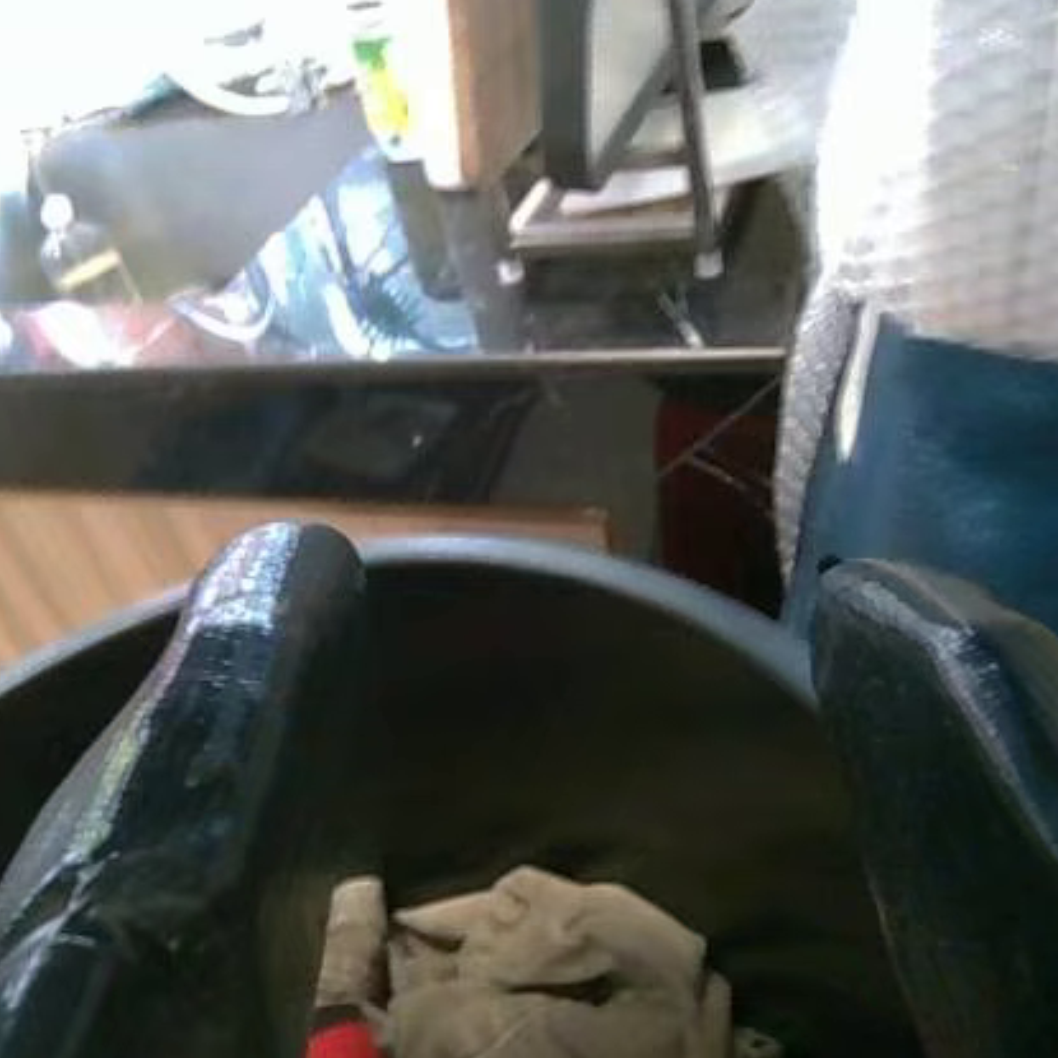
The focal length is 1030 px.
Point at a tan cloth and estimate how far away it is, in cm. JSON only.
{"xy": [544, 980], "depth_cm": 30.4}
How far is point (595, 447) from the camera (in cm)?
49.8
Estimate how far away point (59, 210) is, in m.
1.035
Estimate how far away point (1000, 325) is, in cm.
27.7
